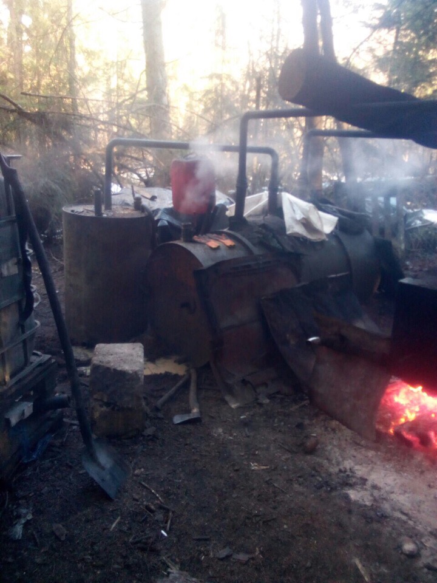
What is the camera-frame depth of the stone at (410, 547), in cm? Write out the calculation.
Edges: (408, 538), (408, 557)
Actual size parallel to the image plane ≈ 11.1 cm
Size in pixels = 557 - 538 = 19 px
Focal length ≈ 470 px
Depth = focal length * actual size / size in pixels = 470 * 11.1 / 19 = 274.6 cm
